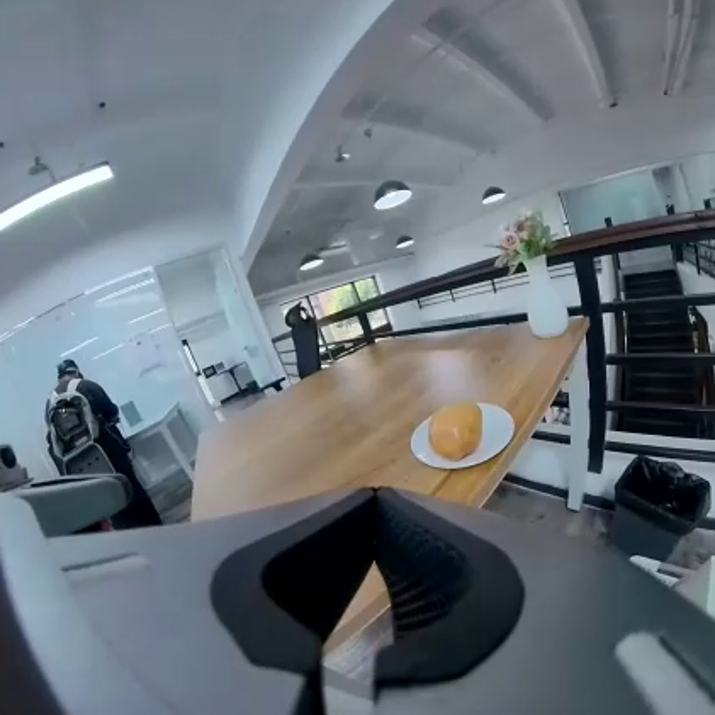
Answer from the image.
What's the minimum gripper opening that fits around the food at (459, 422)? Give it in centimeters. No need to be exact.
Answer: 7cm.
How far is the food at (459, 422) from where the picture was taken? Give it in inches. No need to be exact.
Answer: 12in.
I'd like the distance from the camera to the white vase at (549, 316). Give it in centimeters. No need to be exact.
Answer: 57cm.
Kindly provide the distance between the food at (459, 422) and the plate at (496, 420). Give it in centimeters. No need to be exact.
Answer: 9cm.
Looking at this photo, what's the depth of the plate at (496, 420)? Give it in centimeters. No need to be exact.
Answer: 36cm.
